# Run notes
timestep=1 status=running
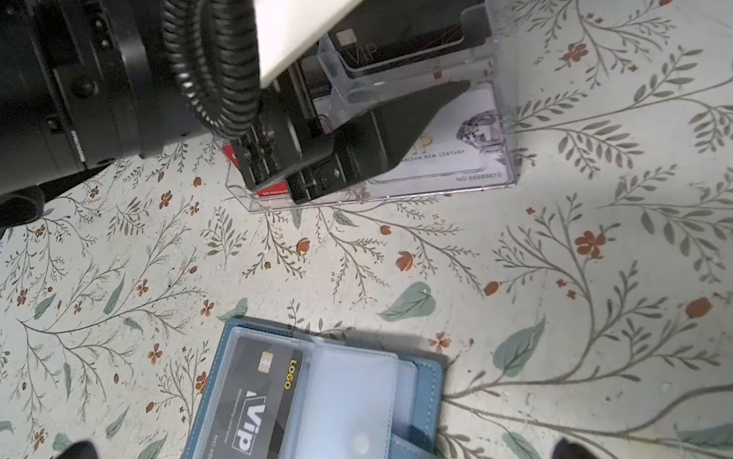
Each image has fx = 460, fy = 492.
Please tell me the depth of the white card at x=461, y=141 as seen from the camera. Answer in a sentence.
The distance between the lens and the white card at x=461, y=141 is 25.2 cm.

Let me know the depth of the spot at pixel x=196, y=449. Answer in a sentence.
From where the picture was taken, the spot at pixel x=196, y=449 is about 28.0 cm away.

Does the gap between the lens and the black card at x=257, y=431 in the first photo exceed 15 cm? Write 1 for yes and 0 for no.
1

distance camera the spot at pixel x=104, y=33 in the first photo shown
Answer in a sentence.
In camera coordinates, the spot at pixel x=104, y=33 in the first photo shown has a depth of 12.2 cm.

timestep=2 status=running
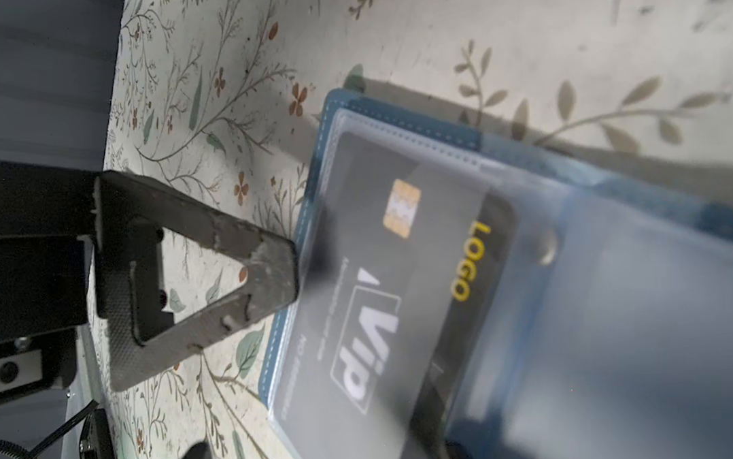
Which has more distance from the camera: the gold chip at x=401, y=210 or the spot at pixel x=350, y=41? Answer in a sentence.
In terms of distance to the camera, between the spot at pixel x=350, y=41 and the gold chip at x=401, y=210 the larger belongs to the spot at pixel x=350, y=41.

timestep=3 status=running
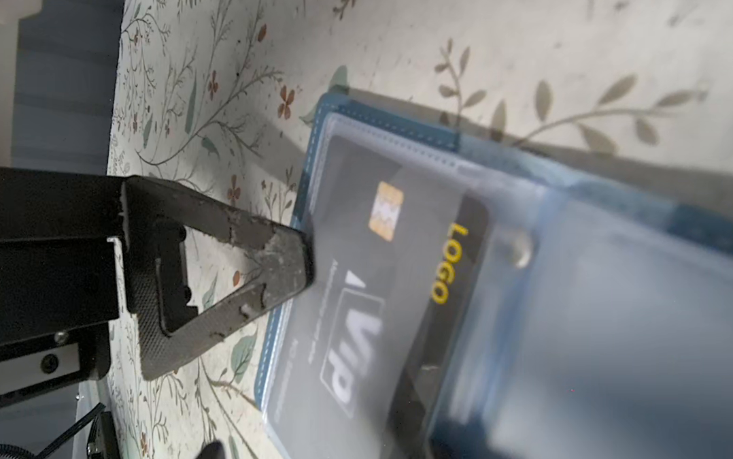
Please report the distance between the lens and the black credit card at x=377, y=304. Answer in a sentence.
The camera is separated from the black credit card at x=377, y=304 by 10.5 cm.

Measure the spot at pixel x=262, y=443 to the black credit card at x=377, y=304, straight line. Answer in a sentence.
The distance separating the spot at pixel x=262, y=443 and the black credit card at x=377, y=304 is roughly 9.9 cm.

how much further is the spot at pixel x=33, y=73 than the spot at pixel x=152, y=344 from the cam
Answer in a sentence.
Compared with the spot at pixel x=152, y=344, the spot at pixel x=33, y=73 is farther from the lens by 31.5 cm.

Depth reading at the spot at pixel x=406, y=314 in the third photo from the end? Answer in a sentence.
In camera coordinates, the spot at pixel x=406, y=314 in the third photo from the end has a depth of 26.5 cm.

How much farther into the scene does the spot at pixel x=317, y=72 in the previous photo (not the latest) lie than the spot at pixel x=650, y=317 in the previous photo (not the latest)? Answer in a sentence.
Along the optical axis, the spot at pixel x=317, y=72 in the previous photo (not the latest) is offset behind the spot at pixel x=650, y=317 in the previous photo (not the latest) by 8.7 cm.

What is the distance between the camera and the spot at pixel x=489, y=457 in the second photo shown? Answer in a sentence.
The spot at pixel x=489, y=457 in the second photo shown sits 8.9 cm from the camera.

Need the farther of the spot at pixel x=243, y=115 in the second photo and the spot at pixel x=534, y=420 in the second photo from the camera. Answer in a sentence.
When the spot at pixel x=243, y=115 in the second photo and the spot at pixel x=534, y=420 in the second photo are compared by camera distance, the farther is the spot at pixel x=243, y=115 in the second photo.

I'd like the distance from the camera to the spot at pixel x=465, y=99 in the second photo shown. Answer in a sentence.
The range from the camera to the spot at pixel x=465, y=99 in the second photo shown is 10.9 cm.

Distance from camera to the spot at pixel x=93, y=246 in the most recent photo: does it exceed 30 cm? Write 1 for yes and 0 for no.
0

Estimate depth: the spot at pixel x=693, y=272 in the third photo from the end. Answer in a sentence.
From where the picture was taken, the spot at pixel x=693, y=272 in the third photo from the end is about 21.4 cm away.

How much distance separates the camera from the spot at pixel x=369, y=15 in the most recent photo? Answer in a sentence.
The camera depth at the spot at pixel x=369, y=15 in the most recent photo is 12.8 cm.

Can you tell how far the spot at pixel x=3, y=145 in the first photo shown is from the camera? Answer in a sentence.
The z-distance from the camera to the spot at pixel x=3, y=145 in the first photo shown is 11.6 cm.

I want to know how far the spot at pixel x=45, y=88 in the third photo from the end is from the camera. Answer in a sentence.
The camera sees the spot at pixel x=45, y=88 in the third photo from the end at a depth of 11.6 cm.

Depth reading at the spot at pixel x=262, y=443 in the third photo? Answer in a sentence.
Relative to the camera, the spot at pixel x=262, y=443 in the third photo sits at a depth of 17.3 cm.

